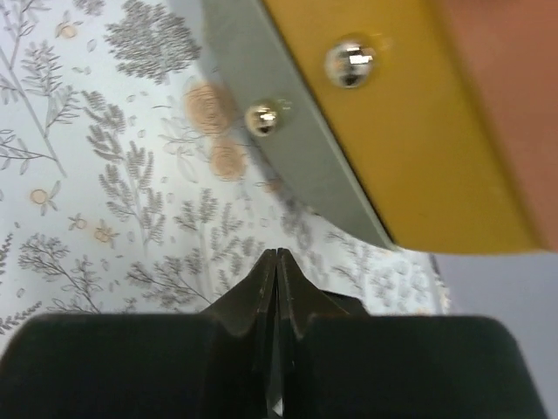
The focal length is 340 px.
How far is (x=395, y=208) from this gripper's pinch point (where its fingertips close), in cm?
7.8

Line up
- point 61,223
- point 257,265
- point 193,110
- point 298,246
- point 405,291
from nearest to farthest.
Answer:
point 257,265 < point 61,223 < point 193,110 < point 298,246 < point 405,291

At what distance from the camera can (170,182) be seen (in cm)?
24.0

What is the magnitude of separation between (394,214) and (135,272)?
168mm

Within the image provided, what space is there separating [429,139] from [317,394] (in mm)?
147

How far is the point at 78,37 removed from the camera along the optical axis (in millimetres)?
220

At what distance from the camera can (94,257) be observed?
0.707 ft

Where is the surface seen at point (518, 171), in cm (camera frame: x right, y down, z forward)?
(9.4, -1.6, 13.4)

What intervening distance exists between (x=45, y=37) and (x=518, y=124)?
0.261 m

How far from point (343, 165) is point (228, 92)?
12.2 centimetres

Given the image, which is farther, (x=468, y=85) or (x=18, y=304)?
(x=18, y=304)

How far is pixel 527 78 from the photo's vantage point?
116 mm

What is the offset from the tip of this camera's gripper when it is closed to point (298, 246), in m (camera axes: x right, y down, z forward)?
(0.017, 0.008, 0.136)

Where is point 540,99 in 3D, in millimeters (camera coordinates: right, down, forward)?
(91, -39, 117)

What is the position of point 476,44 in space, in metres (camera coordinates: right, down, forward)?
(0.070, -0.060, 0.120)

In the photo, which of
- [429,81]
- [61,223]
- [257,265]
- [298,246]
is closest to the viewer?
[257,265]

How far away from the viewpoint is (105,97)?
22.5 cm

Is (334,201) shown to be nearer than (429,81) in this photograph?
No

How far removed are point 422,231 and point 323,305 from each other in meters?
0.119

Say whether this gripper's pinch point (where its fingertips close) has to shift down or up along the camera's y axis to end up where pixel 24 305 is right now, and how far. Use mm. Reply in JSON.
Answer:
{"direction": "down", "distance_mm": 34}

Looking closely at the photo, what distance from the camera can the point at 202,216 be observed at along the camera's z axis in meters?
0.250

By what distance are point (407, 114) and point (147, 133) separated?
170mm

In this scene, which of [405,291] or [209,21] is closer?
[209,21]

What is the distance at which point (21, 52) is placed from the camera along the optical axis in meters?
0.205

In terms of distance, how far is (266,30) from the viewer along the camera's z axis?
0.609 ft

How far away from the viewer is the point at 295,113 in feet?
0.673

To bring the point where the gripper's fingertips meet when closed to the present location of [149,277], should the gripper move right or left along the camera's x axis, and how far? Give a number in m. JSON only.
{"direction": "left", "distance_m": 0.086}
